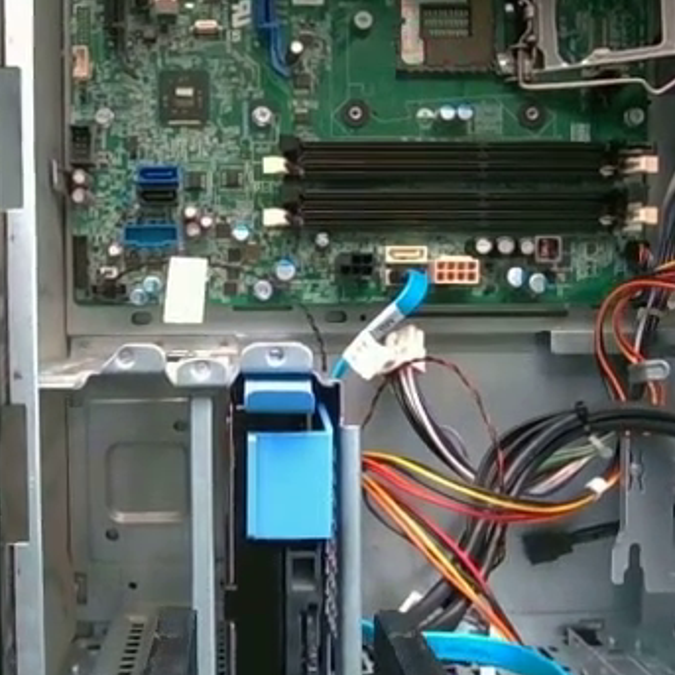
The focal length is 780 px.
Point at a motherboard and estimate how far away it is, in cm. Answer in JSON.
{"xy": [353, 73], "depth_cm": 32.5}
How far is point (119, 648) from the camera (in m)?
0.301
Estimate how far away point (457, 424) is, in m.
0.342
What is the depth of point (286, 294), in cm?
32.7
